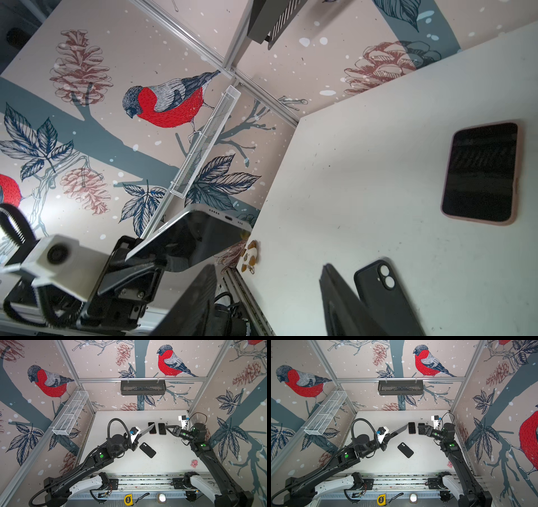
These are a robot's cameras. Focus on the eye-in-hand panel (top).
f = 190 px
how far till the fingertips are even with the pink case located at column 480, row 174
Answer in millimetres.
180

